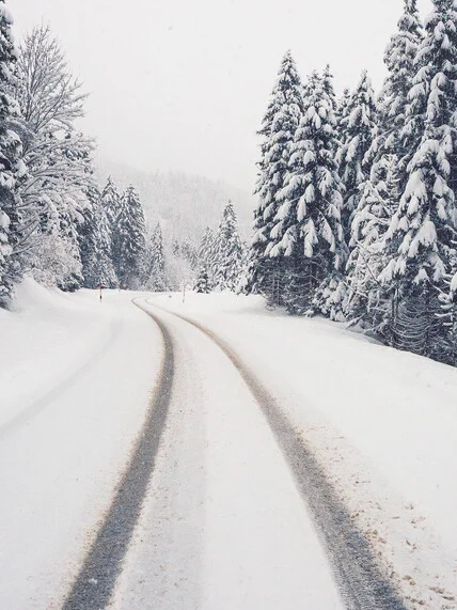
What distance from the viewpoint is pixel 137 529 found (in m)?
3.40

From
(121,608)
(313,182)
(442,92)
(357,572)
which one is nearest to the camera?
(121,608)

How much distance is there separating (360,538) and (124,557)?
5.84ft

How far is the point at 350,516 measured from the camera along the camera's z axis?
3.78 m

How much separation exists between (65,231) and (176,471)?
57.1 ft

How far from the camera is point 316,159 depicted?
25.7 m

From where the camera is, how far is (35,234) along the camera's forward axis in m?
17.6

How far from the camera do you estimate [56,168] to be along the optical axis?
1641 centimetres

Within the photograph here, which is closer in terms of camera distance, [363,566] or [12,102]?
[363,566]

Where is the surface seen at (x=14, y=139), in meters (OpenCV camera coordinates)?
(-6.39, -4.83, 14.04)

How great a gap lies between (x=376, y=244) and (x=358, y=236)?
3430mm

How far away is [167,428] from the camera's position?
5617 millimetres

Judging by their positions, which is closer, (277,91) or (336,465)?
(336,465)

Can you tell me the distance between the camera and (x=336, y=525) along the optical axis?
11.9ft

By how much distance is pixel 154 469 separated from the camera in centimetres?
444

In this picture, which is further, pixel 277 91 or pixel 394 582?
pixel 277 91

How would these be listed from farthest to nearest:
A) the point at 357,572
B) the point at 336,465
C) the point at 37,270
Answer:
the point at 37,270
the point at 336,465
the point at 357,572

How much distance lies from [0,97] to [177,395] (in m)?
11.5

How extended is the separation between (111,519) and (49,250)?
17518 millimetres

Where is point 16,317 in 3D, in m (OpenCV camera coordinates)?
(-6.52, 0.45, 13.96)

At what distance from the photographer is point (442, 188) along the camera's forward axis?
56.6ft

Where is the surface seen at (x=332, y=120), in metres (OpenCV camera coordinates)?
(5.46, -9.66, 26.31)

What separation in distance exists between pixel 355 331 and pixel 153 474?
2018 centimetres
